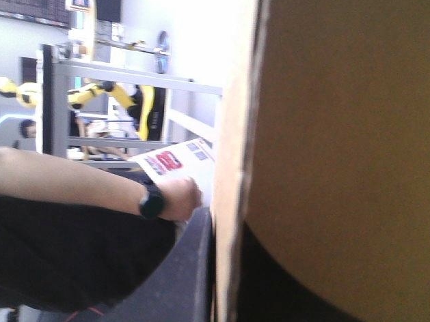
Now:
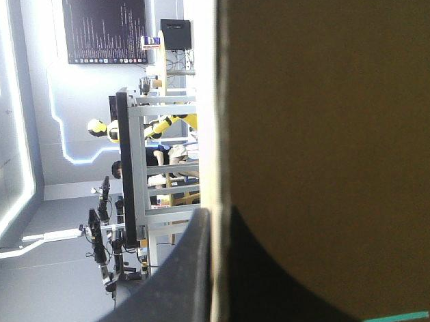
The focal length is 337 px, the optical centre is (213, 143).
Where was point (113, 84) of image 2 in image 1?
[27, 43]
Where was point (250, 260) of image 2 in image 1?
on the gripper
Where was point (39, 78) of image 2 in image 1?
out of view
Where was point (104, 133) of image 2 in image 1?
[14, 95]
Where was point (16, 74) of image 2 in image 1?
out of view
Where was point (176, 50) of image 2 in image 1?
[103, 20]
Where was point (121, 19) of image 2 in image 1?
out of view
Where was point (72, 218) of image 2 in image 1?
out of view
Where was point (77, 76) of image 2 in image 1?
out of view
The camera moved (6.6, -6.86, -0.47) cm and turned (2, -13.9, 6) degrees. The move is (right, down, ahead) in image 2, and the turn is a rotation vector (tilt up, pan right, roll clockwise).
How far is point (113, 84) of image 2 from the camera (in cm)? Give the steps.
In image 1: (27, 43)
Lens distortion: small
With the camera's turn undone = (27, 43) rotated by (-2, 13.9, -6) degrees = (116, 78)
Parallax in y = 78 − 84 = -6 px, too small to triangulate
Depth ≈ 509.3 cm
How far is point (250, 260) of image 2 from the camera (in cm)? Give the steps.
In image 1: it moves with the camera, so can't triangulate
Depth ≈ 8.1 cm
